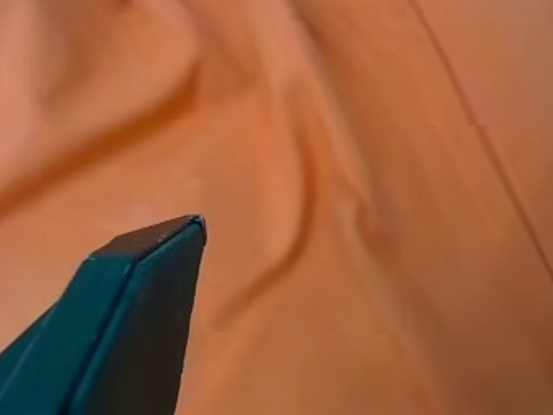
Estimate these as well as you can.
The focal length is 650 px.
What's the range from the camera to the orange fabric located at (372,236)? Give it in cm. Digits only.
15.5
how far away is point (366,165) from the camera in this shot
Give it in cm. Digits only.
16.3
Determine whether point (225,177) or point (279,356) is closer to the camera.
point (279,356)
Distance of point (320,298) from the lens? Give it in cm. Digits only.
15.4
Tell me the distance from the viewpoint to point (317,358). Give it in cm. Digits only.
14.6
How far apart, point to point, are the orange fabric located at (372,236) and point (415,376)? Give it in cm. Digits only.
3.5
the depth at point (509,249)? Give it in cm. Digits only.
14.7
